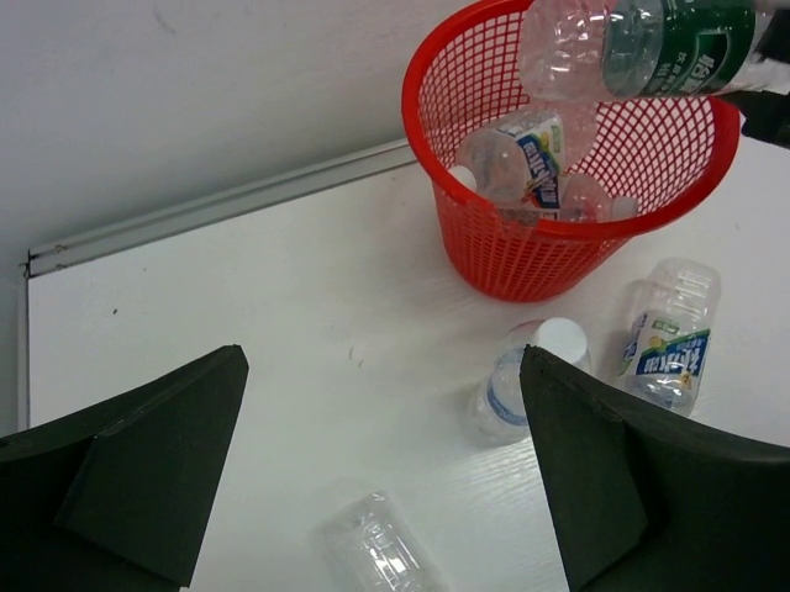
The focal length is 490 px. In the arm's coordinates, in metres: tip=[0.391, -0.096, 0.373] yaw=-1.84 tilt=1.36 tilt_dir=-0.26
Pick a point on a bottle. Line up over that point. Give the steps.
Bottle: pixel (664, 354)
Going straight down, the gripper lands at: (412, 487)
Gap right in the picture ≈ 0.238 m
Gap up in the picture ≈ 0.104 m
Picture right, in the arm's axes = (cos(yaw), sin(yaw)) = (cos(-1.84), sin(-1.84)) = (-0.266, -0.964)
Picture up, in the arm's axes = (-sin(yaw), cos(yaw)) = (0.964, -0.266)
Move = gap right × picture right + gap up × picture up = 0.238 × (-0.266, -0.964) + 0.104 × (0.964, -0.266) = (0.037, -0.257) m
Goal = tip + move = (0.391, -0.096) + (0.037, -0.257) = (0.428, -0.353) m
Distance to move = √(0.037² + (-0.257)²) = 0.260 m
Already lined up (within 0.02 m)? 0.260 ≥ 0.02, so no
